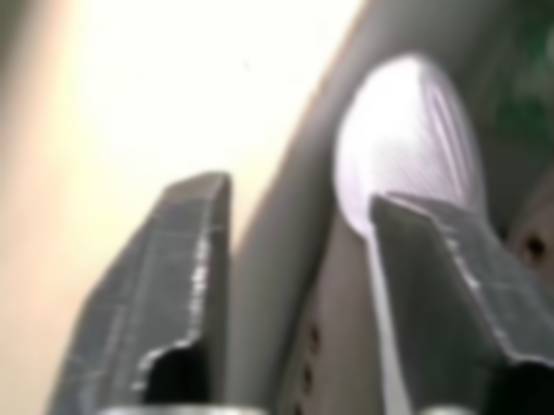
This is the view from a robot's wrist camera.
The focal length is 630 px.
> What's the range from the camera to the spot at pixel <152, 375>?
6 cm
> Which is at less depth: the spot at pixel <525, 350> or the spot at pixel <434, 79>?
the spot at pixel <525, 350>
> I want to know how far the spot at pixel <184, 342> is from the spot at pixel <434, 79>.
14 cm
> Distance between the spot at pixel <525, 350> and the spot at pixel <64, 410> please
4 cm
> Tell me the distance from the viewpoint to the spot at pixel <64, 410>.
6 cm
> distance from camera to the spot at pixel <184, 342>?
6 cm
